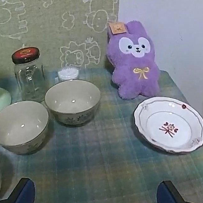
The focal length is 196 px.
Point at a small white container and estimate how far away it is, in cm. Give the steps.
Location: (68, 74)
Edge pixels: (57, 75), (79, 71)
Size in the image = √((79 - 57)² + (75 - 71)²) = 22 px
Physical size ≈ 5.6 cm
Depth = focal length · physical size / size in the image = 196 · 5.6 / 22 = 49.9 cm
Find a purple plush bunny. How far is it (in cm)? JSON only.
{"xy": [134, 63], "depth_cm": 48.1}
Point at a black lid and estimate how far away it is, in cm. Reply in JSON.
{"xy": [26, 55], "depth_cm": 42.6}
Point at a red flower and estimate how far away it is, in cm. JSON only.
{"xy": [170, 127], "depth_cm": 44.2}
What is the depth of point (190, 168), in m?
0.37
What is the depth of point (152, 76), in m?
0.50
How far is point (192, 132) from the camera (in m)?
0.43
